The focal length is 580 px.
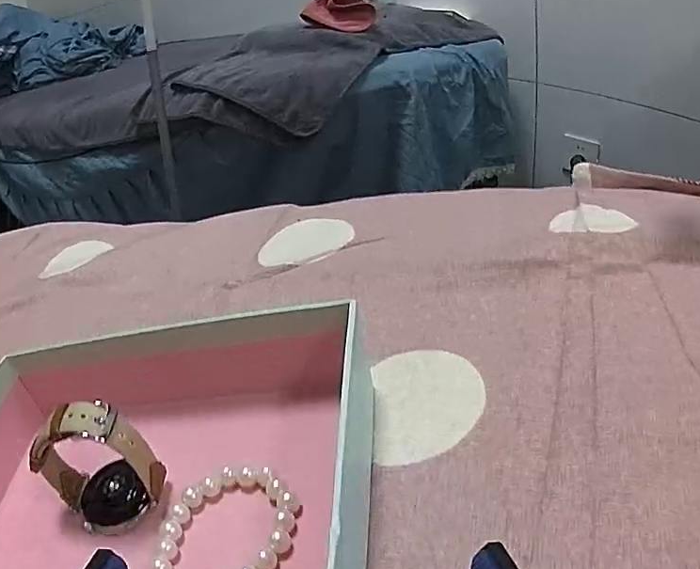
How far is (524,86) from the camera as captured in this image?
124.3 centimetres

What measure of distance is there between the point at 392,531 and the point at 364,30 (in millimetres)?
804

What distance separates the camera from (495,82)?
0.998 meters

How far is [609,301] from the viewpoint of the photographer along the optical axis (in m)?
0.285

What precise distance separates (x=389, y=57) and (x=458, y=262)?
58.7cm

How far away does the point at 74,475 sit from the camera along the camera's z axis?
0.772 ft

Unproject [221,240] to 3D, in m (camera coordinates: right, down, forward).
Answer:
(-0.097, -0.035, 0.433)

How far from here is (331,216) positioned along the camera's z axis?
17.04 inches

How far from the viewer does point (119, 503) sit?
22.3 centimetres

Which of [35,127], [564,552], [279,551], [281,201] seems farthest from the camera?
[35,127]

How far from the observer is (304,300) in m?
0.336

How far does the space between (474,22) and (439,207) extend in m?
0.884

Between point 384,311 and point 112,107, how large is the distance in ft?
2.989

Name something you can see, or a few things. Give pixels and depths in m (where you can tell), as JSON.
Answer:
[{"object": "pearl bracelet", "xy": [233, 530]}, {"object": "spotted pink cover", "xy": [633, 446], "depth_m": 0.207}]

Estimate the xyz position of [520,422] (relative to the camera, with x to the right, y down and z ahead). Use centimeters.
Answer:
(7.4, 5.6, 23.4)

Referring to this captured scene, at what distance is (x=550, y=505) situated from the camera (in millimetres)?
195

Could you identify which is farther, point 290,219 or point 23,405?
point 290,219

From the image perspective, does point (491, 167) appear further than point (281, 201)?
Yes
